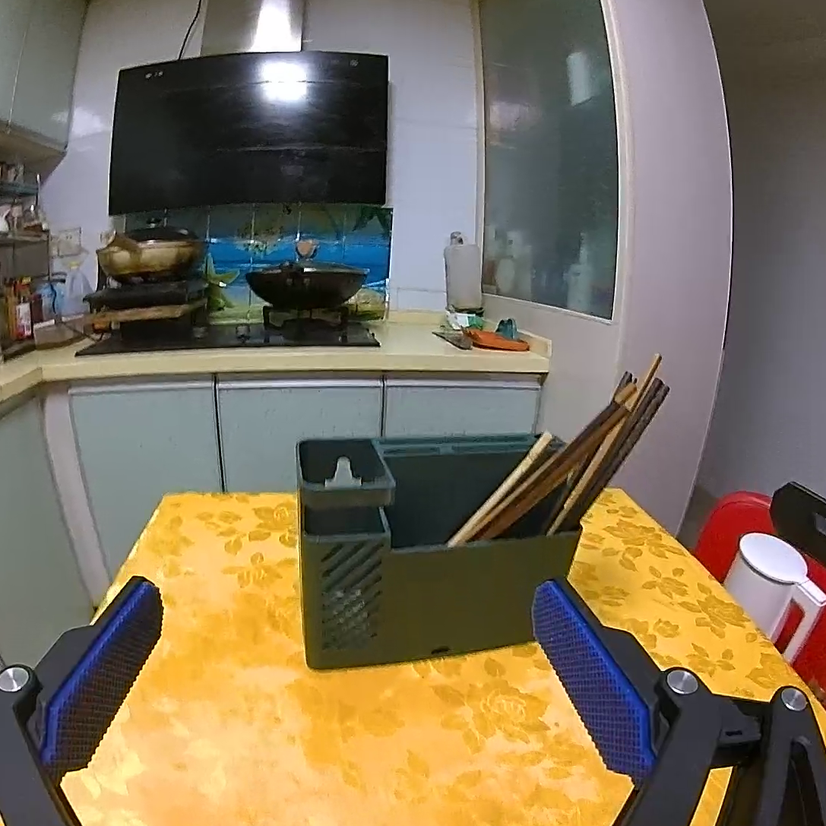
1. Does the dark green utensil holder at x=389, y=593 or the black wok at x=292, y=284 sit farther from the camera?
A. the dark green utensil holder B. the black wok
B
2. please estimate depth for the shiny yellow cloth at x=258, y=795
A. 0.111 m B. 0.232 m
B
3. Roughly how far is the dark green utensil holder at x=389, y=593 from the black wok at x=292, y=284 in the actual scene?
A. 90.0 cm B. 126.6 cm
A
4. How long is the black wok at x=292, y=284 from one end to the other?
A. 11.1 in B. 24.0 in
A
